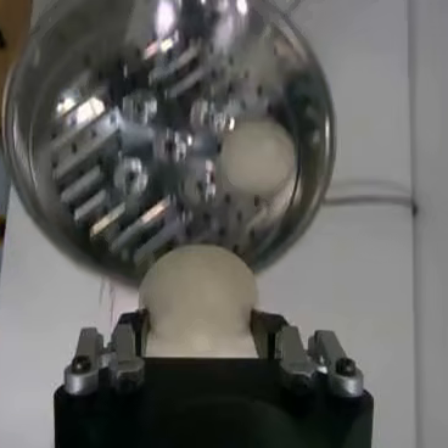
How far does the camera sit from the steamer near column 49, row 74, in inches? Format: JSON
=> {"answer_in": 16.0}
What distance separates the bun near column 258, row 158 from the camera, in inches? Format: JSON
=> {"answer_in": 15.4}
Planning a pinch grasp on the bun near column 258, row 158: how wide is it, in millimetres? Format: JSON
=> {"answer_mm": 75}
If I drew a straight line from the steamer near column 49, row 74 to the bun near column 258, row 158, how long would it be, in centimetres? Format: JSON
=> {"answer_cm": 22.6}
